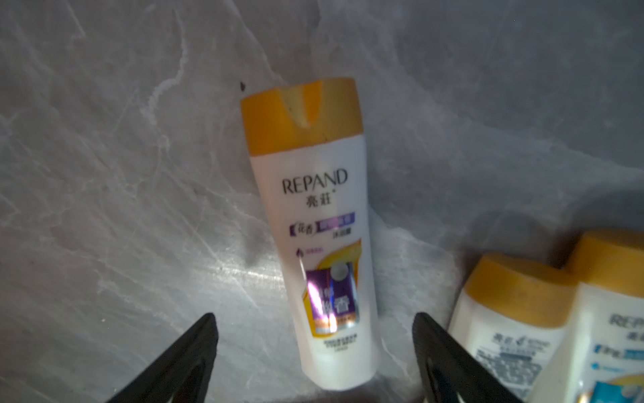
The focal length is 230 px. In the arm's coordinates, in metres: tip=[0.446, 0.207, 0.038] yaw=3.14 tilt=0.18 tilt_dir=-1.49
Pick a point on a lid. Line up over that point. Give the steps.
Lid: at (307, 115)
Going straight down, the gripper lands at: (316, 325)
Gap right in the picture ~ -0.003 m
Gap up in the picture ~ 0.078 m
Picture right, in the arm's axes = (cos(yaw), sin(yaw)) = (cos(3.14), sin(3.14)) = (-1.000, 0.002)
Picture up, in the arm's axes = (-sin(yaw), cos(yaw)) = (-0.002, -1.000)
Move = gap right * picture right + gap up * picture up = -0.003 * (-1.000, 0.002) + 0.078 * (-0.002, -1.000) = (0.003, -0.078) m
New position = tip + move = (0.446, 0.207) + (0.003, -0.078) = (0.449, 0.129) m
Length of the move = sqrt(0.003**2 + (-0.078)**2) = 0.078 m
Lined up before the move (within 0.02 m)? 0.078 >= 0.02, so no
